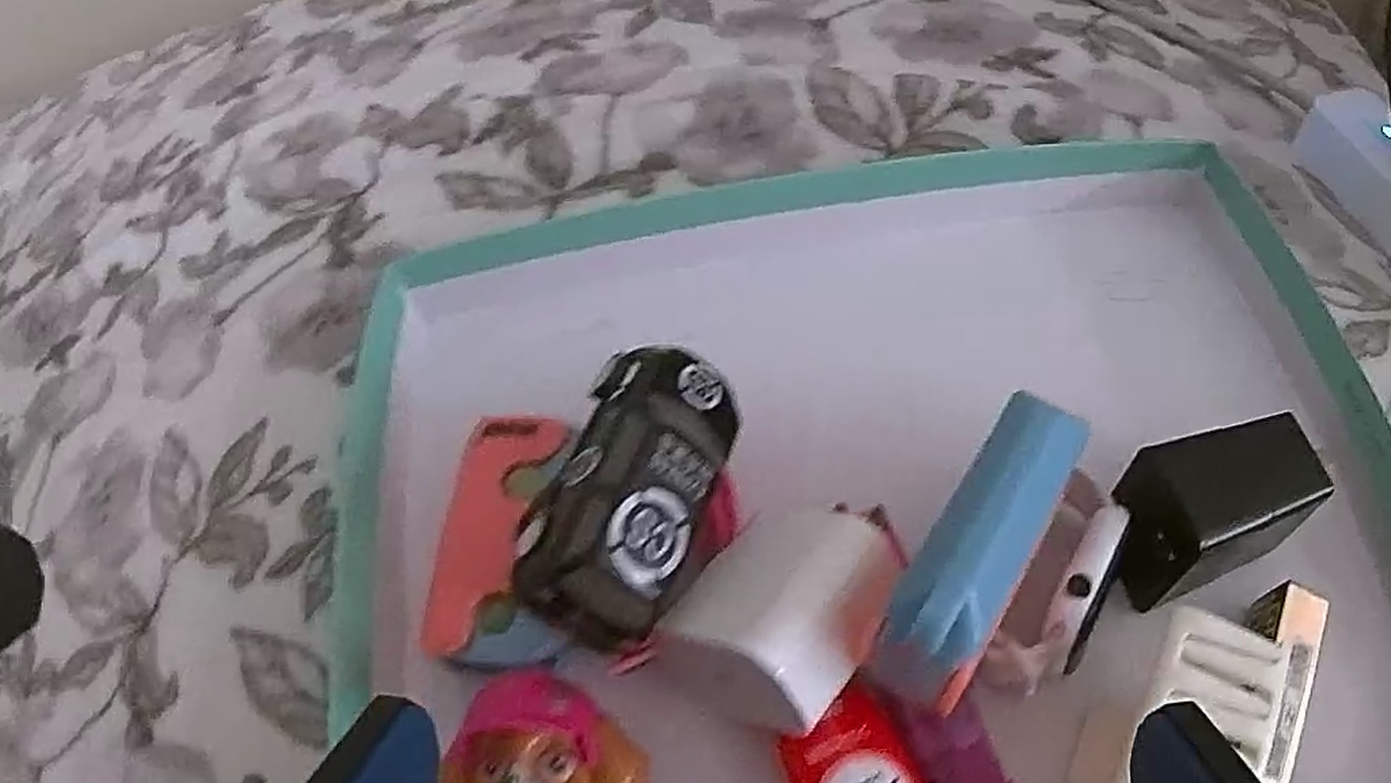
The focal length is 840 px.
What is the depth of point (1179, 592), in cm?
19.4
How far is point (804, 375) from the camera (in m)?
0.25
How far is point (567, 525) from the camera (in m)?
0.17
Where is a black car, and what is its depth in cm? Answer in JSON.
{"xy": [607, 553], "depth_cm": 16.3}
